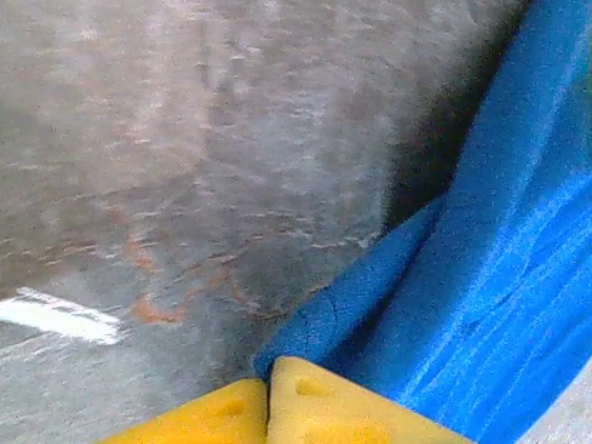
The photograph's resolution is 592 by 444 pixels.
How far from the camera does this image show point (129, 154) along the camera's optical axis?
0.343ft

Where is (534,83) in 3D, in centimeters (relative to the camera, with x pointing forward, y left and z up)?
(16.4, -6.9, 4.0)

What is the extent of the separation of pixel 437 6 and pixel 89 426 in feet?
0.44

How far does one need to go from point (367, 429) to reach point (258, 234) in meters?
0.07

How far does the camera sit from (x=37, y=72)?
0.289 feet

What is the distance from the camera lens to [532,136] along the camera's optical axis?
163 mm

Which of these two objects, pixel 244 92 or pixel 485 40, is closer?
pixel 244 92

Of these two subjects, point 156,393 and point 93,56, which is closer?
point 93,56

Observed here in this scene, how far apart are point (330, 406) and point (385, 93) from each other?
94 mm

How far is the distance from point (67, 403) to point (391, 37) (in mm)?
113

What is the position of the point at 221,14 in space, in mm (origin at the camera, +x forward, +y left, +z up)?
(106, 14, 40)

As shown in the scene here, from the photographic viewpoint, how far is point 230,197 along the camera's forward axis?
0.410 ft

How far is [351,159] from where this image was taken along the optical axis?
0.15 metres

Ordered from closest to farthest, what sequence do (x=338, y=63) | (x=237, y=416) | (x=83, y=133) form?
(x=237, y=416) < (x=83, y=133) < (x=338, y=63)

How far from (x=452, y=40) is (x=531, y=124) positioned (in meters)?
0.03

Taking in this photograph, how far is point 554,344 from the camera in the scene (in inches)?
11.46

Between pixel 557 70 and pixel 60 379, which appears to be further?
pixel 557 70

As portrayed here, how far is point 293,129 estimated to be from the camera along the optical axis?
130 millimetres

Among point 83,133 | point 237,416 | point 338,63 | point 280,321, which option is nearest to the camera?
point 237,416

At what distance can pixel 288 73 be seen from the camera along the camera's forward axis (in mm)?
123

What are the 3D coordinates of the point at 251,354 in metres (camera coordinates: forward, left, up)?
(0.150, 0.012, -0.035)

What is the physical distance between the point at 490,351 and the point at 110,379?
0.17m

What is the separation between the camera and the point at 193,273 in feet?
0.41
